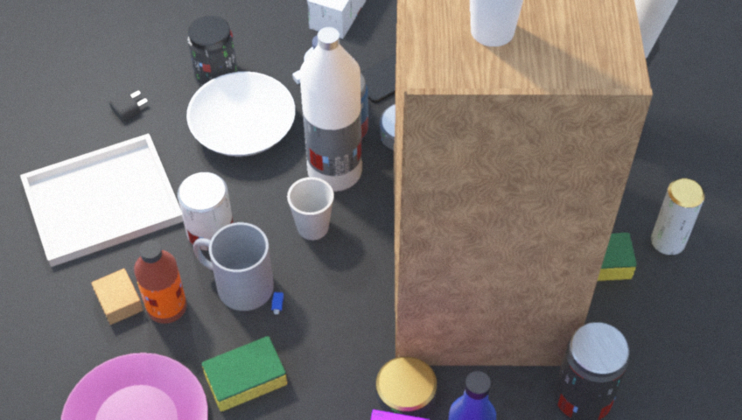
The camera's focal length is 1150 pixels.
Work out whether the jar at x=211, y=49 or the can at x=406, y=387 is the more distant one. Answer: The jar
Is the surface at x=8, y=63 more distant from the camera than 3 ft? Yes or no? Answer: Yes
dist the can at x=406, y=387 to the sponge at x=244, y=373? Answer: 0.7 ft
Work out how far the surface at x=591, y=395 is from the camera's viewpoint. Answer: 5.0 ft
